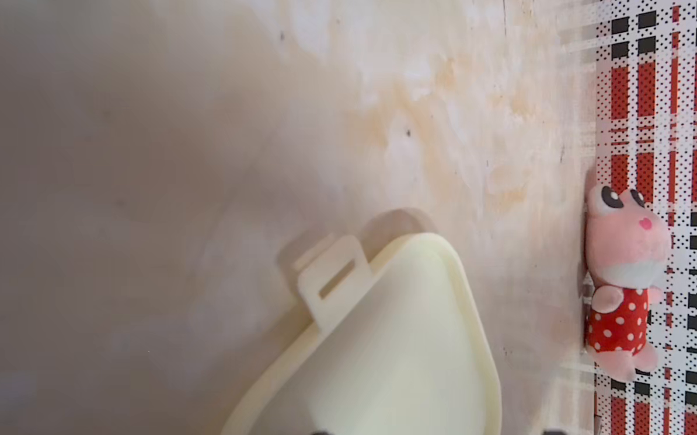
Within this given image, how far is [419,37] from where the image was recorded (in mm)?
140

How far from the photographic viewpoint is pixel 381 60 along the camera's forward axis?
0.123 metres

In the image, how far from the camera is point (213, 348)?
8.4 centimetres

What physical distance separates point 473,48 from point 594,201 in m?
0.314

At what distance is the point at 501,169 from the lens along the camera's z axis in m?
0.203

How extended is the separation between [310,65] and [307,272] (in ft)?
0.157

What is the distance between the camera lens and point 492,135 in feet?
0.635

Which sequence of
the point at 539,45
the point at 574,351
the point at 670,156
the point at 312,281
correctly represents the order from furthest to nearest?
the point at 670,156 > the point at 574,351 > the point at 539,45 > the point at 312,281

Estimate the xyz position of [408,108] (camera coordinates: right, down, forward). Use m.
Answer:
(0.022, -0.035, 0.134)

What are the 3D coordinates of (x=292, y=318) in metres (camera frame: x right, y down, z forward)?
(-0.012, 0.023, 0.098)

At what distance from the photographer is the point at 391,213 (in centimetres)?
12.8

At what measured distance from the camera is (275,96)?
9.4cm

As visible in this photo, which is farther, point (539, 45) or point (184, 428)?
point (539, 45)

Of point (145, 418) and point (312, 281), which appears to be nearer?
point (145, 418)

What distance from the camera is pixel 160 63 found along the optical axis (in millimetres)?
77

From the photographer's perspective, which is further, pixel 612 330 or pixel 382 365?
pixel 612 330

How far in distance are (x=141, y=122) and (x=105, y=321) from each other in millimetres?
31

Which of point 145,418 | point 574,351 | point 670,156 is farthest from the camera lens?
point 670,156

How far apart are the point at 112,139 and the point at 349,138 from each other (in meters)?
0.056

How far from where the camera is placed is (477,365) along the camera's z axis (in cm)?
17.4

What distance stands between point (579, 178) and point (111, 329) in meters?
0.416

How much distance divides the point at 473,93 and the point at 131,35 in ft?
0.454

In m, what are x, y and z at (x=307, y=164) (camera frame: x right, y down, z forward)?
(-0.009, -0.012, 0.101)
